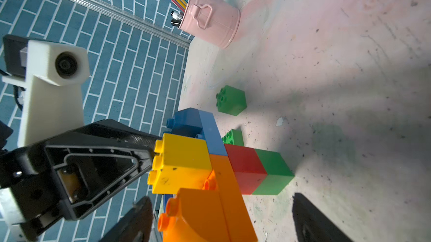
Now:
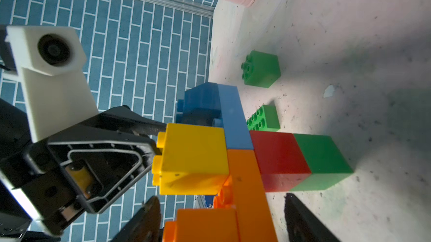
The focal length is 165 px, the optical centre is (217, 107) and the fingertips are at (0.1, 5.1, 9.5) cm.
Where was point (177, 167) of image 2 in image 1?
[175, 163]
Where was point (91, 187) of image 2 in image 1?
[77, 192]
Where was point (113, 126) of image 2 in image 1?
[105, 136]
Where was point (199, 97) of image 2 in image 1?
[186, 118]
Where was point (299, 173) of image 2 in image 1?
[259, 173]
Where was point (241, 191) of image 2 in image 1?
[221, 181]
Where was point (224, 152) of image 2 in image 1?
[207, 155]
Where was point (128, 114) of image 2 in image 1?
[122, 127]
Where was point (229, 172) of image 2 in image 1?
[212, 168]
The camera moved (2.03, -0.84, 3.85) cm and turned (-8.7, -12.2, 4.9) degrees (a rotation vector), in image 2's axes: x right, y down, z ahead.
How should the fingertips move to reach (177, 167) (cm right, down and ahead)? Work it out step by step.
Same point in image 1: (175, 163)
Lens distortion: small
Corrected for the turn = (175, 163) rotated by (8.7, 12.2, -4.9) degrees = (215, 137)
Disparity in x = 215 - 177 = 38 px
Pixels from centre = 215 - 217 = -2 px
Depth = (focal length * move right - pixels from centre * move ahead) / disparity = (165 * 2.03 - (-2) * 3.85) / 38 = (334.95 - (-7.7)) / 38 = 342.65 / 38 = 9.0 cm
Right of the camera: about -2.2 cm
Down from the camera: about 3.1 cm
Offset = (right, down, depth) - fingertips = (-2.2, 3.1, 9.0) - (0.1, 5.1, 9.5) = (-2.3, -2.0, -0.5) cm
If I closed now, would that point be between the fingertips? no
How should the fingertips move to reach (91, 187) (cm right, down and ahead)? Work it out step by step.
Same point in image 1: (77, 192)
Lens distortion: small
Corrected for the turn = (77, 192) rotated by (8.7, 12.2, -4.9) degrees = (140, 162)
Disparity in x = 140 - 91 = 49 px
Pixels from centre = 140 - 217 = -77 px
Depth = (focal length * move right - pixels from centre * move ahead) / disparity = (165 * 2.03 - (-77) * 3.85) / 49 = (334.95 - (-296.45)) / 49 = 631.4 / 49 = 12.9 cm
Right of the camera: about -10.0 cm
Down from the camera: about 5.8 cm
Offset = (right, down, depth) - fingertips = (-10.0, 5.8, 12.9) - (0.1, 5.1, 9.5) = (-10.1, 0.7, 3.4) cm
If I closed now, would that point be between the fingertips? no
